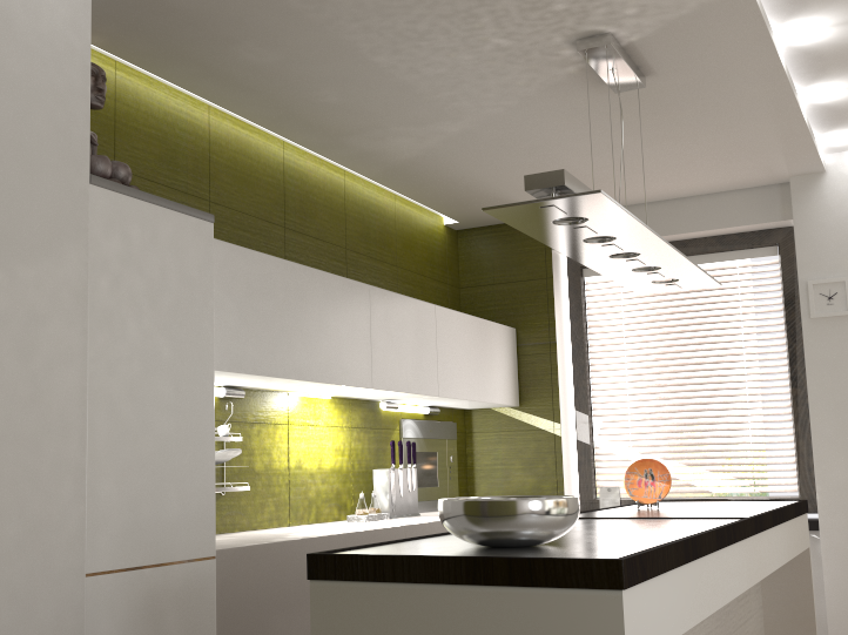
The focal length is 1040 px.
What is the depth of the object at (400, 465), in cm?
479.6
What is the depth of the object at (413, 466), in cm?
491.8
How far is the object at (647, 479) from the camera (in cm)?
407.6
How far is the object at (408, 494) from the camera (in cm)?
482.4
